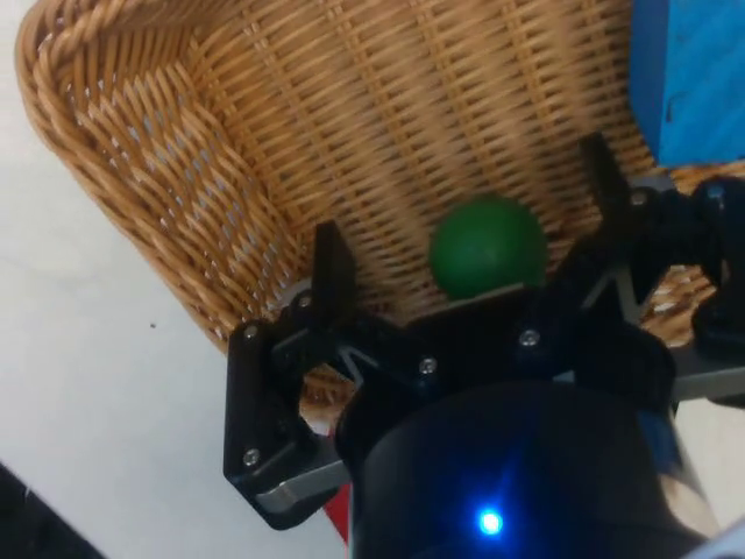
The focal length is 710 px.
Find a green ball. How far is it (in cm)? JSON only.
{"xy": [485, 246], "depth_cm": 24.5}
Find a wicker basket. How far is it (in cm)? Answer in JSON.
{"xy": [141, 175], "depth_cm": 24.4}
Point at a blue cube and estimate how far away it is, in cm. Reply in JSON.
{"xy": [687, 77], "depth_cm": 19.0}
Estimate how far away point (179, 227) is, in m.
0.255
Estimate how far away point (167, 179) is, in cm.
25.3
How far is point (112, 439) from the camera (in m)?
0.415
